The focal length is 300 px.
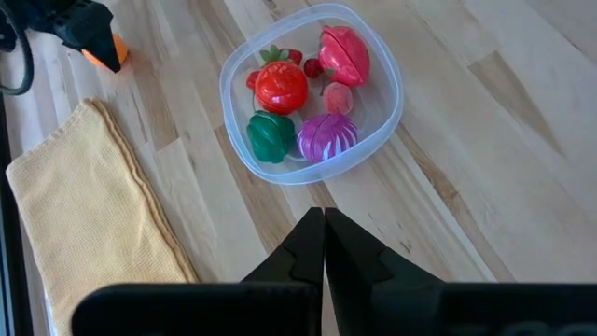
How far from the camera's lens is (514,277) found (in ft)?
0.756

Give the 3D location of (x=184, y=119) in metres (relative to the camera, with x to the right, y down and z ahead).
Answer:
(-0.134, -0.059, 0.345)

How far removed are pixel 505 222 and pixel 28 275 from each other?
1.706ft

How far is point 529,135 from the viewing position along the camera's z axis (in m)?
0.247

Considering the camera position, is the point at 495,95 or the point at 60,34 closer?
the point at 495,95

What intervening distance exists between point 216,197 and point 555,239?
295 millimetres

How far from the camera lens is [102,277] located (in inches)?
12.78

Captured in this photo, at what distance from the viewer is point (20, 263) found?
375 millimetres

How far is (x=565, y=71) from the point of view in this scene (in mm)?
249

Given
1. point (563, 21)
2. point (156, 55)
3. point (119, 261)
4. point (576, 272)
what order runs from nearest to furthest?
point (576, 272) → point (563, 21) → point (119, 261) → point (156, 55)

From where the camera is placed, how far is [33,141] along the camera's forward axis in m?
0.409

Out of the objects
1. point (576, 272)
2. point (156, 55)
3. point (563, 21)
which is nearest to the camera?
point (576, 272)

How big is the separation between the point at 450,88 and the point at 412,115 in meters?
0.041

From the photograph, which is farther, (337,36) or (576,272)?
(337,36)

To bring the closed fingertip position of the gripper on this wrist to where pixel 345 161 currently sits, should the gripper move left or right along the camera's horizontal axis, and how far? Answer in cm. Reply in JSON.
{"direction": "right", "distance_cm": 3.1}

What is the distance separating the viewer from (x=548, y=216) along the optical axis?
9.16 inches

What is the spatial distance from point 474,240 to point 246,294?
258 millimetres

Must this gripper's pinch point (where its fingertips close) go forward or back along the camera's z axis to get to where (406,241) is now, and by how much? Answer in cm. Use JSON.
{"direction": "forward", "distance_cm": 14.7}

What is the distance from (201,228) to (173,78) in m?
0.184

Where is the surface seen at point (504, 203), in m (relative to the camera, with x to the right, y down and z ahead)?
(0.165, 0.026, 0.242)

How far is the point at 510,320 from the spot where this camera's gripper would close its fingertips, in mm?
75

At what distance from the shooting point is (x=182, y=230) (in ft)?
1.033

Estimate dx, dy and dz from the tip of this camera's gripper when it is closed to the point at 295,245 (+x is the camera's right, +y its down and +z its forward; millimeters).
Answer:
(-11, -1, -36)

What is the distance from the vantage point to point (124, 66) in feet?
1.284

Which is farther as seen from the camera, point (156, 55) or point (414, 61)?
point (156, 55)

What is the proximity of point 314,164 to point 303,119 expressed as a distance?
0.055m

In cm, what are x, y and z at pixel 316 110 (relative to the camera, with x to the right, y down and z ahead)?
(1.6, -6.1, 30.4)
